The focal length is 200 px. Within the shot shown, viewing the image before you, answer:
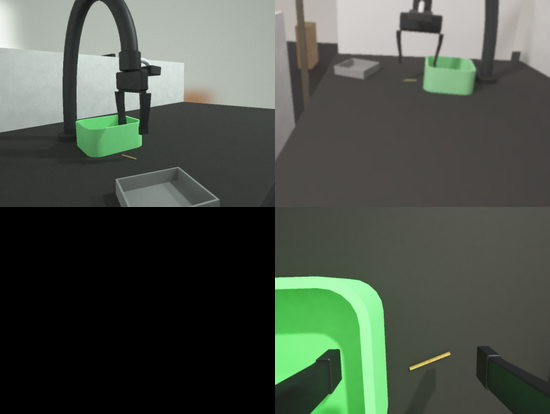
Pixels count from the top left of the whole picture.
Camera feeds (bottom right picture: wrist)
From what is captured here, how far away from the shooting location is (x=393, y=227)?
205 mm

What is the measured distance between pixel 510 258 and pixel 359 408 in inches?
9.20

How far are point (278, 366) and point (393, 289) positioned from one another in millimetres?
151

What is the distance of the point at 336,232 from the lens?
204 millimetres

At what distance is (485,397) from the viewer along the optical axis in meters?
0.232

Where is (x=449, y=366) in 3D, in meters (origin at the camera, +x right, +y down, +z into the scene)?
(0.042, 0.063, 0.226)

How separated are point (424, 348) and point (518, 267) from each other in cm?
13.3

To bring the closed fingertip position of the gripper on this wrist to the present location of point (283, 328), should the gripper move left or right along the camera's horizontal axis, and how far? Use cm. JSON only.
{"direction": "left", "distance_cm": 13.5}

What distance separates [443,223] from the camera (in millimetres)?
206

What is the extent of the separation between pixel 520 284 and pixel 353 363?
0.200m

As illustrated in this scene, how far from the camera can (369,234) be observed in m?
0.205

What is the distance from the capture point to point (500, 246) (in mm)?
210

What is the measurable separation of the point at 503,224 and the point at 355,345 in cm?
20.1

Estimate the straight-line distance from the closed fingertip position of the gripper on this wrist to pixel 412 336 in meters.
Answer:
0.068

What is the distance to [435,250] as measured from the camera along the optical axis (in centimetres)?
20.9

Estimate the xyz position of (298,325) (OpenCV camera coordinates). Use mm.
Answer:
(-121, 16, 212)

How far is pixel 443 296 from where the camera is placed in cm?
21.5

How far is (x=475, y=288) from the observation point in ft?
0.706

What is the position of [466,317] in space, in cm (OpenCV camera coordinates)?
(6.0, 0.7, 21.9)

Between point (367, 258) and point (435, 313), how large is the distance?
9.2 centimetres

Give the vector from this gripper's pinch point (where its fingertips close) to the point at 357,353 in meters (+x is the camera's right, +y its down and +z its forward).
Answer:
(-0.057, 0.007, 0.065)
